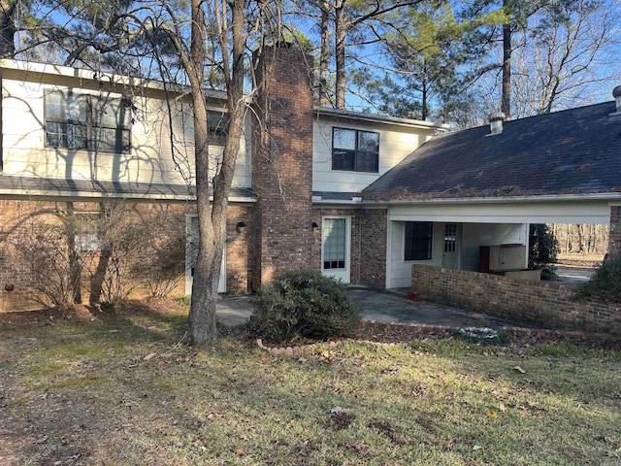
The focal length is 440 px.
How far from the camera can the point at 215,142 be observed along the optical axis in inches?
456

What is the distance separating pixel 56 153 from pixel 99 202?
151 centimetres

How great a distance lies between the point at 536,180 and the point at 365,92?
13144 mm

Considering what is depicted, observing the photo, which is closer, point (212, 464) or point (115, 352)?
point (212, 464)

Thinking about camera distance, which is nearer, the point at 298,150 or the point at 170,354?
the point at 170,354

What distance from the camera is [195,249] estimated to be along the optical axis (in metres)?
10.8

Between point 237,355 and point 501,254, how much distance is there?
12.0m

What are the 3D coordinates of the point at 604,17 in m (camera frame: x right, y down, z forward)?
(14.43, -10.53, 21.42)

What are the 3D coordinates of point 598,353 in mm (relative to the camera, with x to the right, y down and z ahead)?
(4308, 1809, 6547)

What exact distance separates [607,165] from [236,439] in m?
8.63

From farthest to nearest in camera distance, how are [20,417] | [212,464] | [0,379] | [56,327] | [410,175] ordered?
[410,175], [56,327], [0,379], [20,417], [212,464]

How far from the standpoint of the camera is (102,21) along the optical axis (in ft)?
35.8

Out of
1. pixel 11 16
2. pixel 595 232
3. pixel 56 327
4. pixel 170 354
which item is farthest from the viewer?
pixel 595 232

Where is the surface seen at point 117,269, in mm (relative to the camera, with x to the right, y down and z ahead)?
(-4099, 774, 9305)

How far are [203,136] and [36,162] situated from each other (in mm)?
5280

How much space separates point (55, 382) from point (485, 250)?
45.0 feet

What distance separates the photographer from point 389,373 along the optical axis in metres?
5.57

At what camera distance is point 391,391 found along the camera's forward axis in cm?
496

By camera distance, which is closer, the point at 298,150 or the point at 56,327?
the point at 56,327

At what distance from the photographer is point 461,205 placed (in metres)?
10.8

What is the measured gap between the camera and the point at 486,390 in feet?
16.4

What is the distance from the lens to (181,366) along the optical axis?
5.82m

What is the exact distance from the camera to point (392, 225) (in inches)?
519
